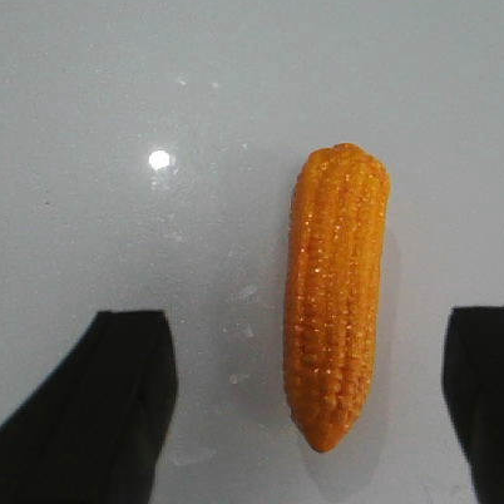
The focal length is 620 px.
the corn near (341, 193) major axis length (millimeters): 136
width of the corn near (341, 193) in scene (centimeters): 4.0
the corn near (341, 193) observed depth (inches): 11.1
